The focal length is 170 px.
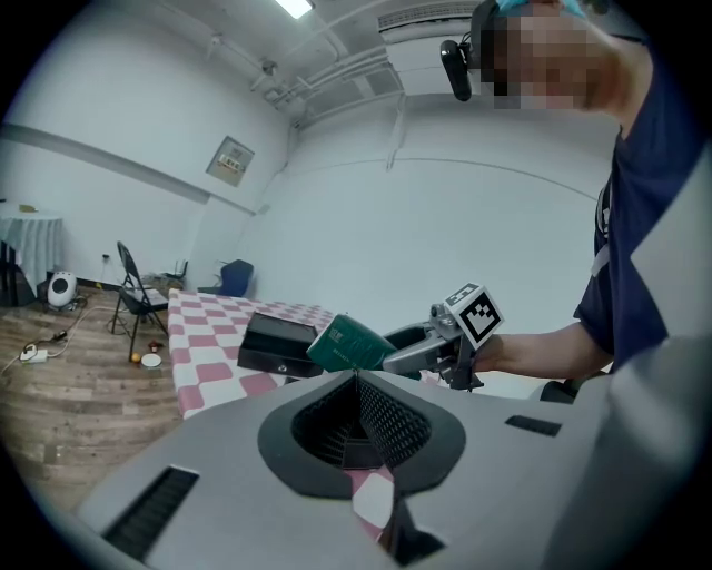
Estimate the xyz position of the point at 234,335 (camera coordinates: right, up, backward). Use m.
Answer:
(-0.404, -0.168, -0.480)

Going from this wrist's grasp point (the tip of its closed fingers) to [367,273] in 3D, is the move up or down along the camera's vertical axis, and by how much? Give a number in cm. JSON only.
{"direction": "up", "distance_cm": 13.9}

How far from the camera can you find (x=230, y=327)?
1.684 ft

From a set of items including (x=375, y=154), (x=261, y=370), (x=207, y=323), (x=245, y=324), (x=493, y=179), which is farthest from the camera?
(x=375, y=154)

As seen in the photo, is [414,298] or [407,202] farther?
[407,202]

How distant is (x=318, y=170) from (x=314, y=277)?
1.242 m

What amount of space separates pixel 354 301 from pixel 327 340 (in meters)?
0.966

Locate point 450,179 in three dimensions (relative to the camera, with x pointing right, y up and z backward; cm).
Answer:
(65.5, 73.1, -95.4)

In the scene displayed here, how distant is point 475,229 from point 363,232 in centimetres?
76.2

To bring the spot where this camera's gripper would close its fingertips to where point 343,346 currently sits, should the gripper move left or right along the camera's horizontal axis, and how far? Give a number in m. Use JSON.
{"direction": "left", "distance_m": 0.024}

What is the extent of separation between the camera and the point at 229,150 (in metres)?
1.462

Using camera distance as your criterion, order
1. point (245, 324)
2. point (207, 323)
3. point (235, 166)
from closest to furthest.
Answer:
1. point (207, 323)
2. point (245, 324)
3. point (235, 166)

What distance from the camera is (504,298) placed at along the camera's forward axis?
732 millimetres

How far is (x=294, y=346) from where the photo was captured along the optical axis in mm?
510

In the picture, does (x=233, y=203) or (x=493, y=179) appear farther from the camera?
(x=233, y=203)

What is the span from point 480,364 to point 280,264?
1.791 m

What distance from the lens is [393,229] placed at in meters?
1.111

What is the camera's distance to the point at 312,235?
1.500 m

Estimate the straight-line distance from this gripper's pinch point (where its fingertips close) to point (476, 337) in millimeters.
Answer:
175

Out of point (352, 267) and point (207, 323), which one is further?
point (352, 267)

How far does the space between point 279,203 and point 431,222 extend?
183.3 centimetres

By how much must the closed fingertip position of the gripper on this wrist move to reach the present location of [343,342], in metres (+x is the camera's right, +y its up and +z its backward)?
(-0.024, -0.023, -0.109)

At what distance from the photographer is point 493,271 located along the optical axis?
78.0cm

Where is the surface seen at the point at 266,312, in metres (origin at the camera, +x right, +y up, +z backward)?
(-0.452, -0.136, -0.795)

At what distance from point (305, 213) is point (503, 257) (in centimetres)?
169.6

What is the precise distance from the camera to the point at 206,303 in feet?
1.923

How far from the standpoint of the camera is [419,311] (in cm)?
95.3
